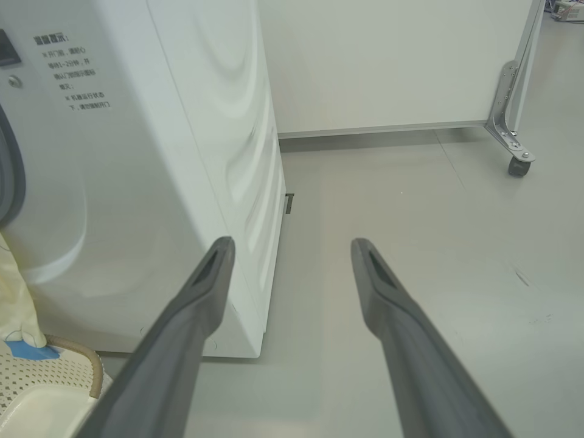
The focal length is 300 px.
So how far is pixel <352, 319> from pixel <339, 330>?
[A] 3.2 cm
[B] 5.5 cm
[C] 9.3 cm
A
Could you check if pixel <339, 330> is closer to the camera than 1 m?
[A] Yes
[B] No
A
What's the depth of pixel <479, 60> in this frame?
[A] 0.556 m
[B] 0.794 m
B
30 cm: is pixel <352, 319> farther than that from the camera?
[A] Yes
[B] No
A
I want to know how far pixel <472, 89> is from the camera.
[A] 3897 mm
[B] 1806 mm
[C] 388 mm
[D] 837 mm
D
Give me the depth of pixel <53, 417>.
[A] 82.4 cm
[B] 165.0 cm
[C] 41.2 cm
C
